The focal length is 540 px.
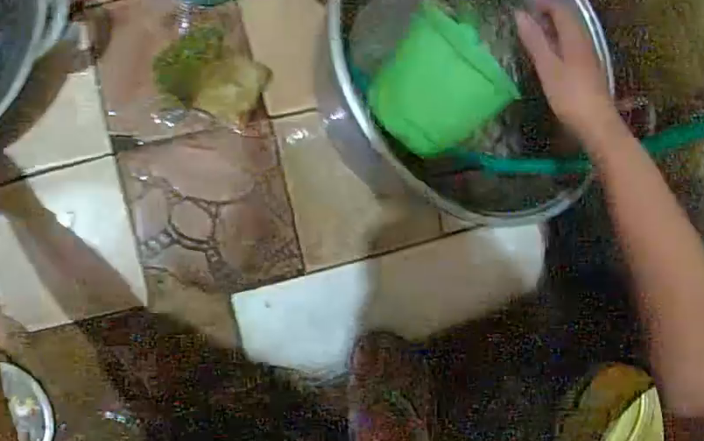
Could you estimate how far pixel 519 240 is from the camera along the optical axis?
0.765m

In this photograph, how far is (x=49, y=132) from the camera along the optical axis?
1.936ft

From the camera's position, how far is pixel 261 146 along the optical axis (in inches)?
25.92

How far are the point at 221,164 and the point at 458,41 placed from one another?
12.71 inches

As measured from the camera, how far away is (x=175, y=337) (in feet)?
2.105

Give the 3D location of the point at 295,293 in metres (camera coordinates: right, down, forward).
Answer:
(-0.069, 0.091, 0.671)

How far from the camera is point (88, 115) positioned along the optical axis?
0.600 meters

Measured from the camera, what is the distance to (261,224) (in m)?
0.661

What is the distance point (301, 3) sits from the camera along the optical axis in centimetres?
66.0

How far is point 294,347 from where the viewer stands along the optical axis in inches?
26.64

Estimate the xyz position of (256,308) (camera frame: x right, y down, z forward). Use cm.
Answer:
(-11.7, 11.0, 65.9)

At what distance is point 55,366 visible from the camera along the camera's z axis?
600mm

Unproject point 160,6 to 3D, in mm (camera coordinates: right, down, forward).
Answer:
(-224, -274, 611)
